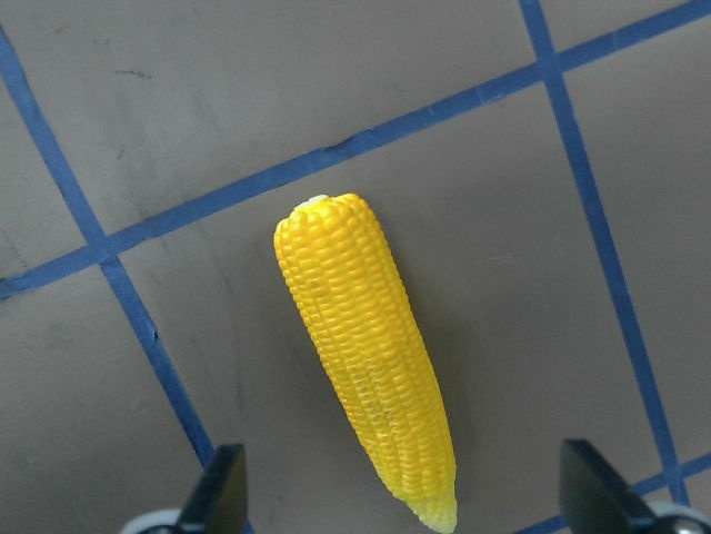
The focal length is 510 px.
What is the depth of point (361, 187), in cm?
25.9
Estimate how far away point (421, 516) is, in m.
0.26
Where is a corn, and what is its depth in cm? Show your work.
Location: (362, 357)
Endpoints: (332, 385), (426, 348)
Size in the image = sqrt((426 - 332)^2 + (385 - 348)^2) = 101 px
Actual size ≈ 4.7 cm
Depth = focal length * actual size / size in the image = 510 * 4.7 / 101 = 23.7 cm
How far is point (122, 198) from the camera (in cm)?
25.3
